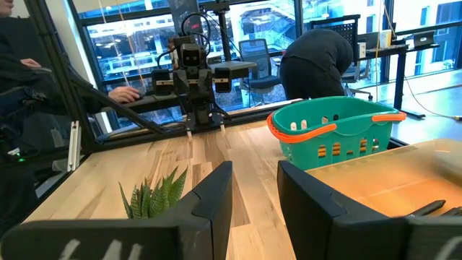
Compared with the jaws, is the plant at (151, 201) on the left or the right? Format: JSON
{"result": "left"}
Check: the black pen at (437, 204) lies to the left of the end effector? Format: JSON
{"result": false}
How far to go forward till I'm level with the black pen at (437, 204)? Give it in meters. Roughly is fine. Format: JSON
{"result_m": 0.16}
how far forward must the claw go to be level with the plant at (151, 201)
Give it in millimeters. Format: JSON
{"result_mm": 106}
